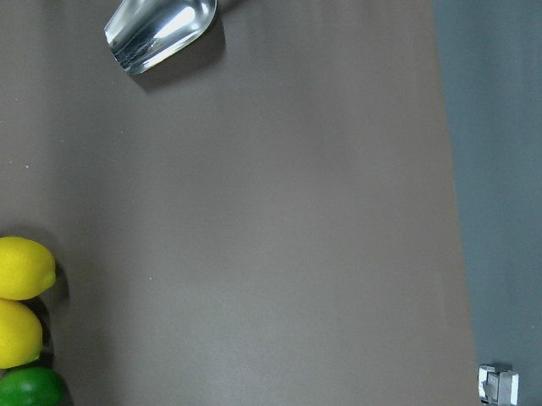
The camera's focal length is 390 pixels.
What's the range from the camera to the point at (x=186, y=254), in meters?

Along the camera's viewing axis, the point at (x=186, y=254) is 0.473 meters out.

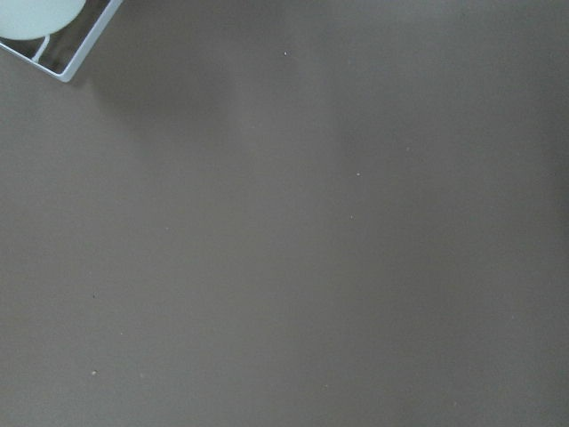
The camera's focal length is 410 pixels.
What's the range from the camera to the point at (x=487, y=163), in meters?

Along the camera's viewing axis, the point at (x=487, y=163) is 0.396 meters out.

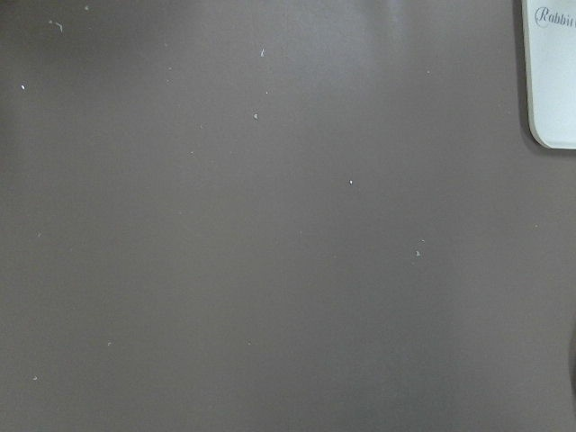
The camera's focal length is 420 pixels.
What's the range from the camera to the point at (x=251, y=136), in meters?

Along the camera's viewing axis, the point at (x=251, y=136) is 0.377 meters out.

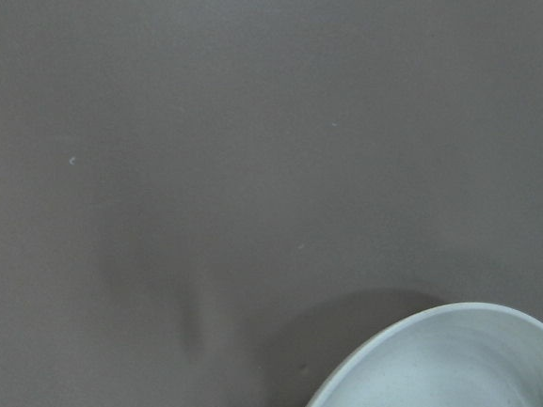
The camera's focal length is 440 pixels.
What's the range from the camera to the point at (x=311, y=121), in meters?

Along the camera's viewing axis, the point at (x=311, y=121) is 0.203 meters out.

